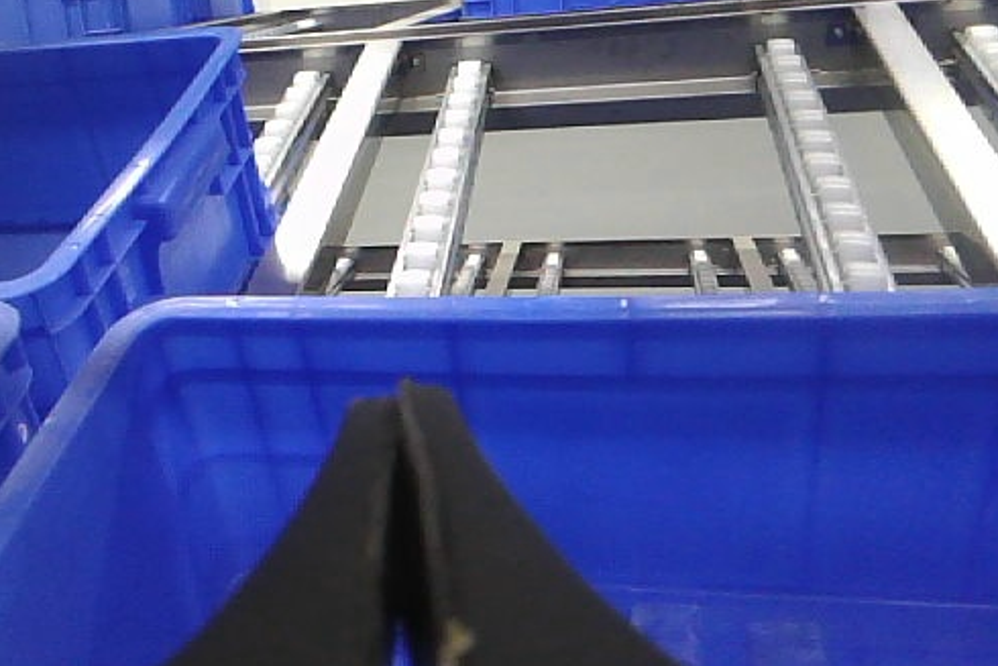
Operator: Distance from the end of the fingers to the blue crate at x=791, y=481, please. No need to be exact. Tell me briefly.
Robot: Right now, the blue crate at x=791, y=481 is 33 centimetres from the gripper tips.
